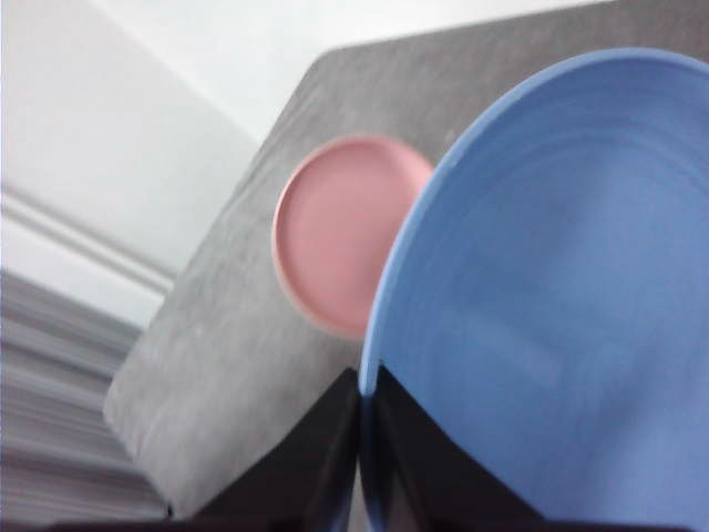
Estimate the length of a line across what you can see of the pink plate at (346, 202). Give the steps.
Physical span: about 18.3 cm
Opposite edges: (302, 311), (376, 136)
Span in pixels = sqrt((376 - 302)^2 + (311 - 136)^2) = 190 px
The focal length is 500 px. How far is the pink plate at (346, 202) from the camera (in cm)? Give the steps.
Distance from the camera = focal length * physical span / span in pixels = 500 * 18.3 / 190 = 48.2 cm
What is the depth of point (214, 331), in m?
0.759
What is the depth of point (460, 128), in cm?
64.3
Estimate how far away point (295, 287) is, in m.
0.470
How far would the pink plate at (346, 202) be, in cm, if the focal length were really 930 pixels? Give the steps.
Distance from the camera = focal length * physical span / span in pixels = 930 * 18.3 / 190 = 89.6 cm
